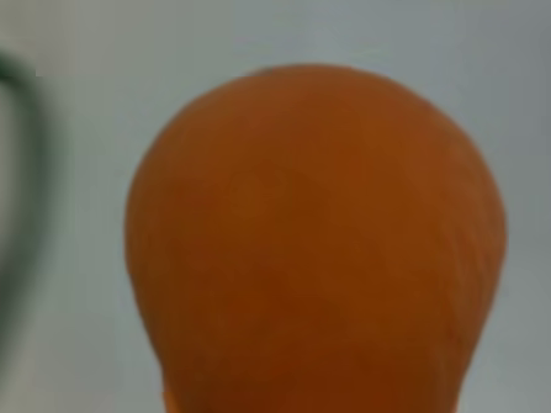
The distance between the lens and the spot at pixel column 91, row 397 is 36cm.
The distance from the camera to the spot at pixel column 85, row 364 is 36cm.
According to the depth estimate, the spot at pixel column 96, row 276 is 36cm from the camera.
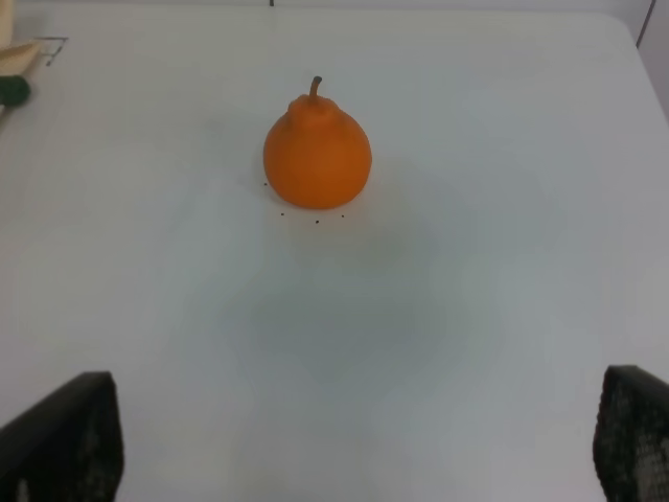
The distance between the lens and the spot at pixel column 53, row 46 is 65cm.
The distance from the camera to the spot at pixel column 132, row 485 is 36cm.
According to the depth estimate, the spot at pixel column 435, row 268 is 47cm from the camera.
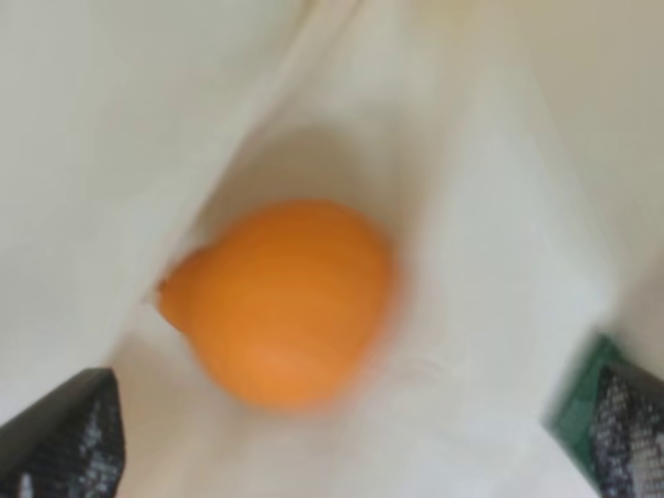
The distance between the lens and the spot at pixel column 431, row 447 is 25cm.
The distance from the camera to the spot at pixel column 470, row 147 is 25cm.
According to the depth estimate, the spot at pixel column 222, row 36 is 25cm from the camera.
